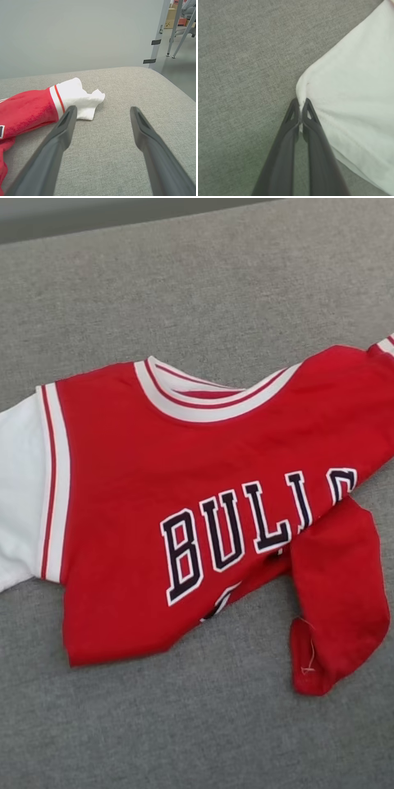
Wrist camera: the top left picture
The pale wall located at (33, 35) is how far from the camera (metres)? approx. 0.534 m
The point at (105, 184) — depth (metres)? approx. 0.172 m
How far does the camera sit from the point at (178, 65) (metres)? approx. 1.354 m
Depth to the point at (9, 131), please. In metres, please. approx. 0.188 m
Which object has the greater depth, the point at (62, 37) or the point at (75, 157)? the point at (62, 37)
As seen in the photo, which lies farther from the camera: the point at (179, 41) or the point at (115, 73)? the point at (179, 41)
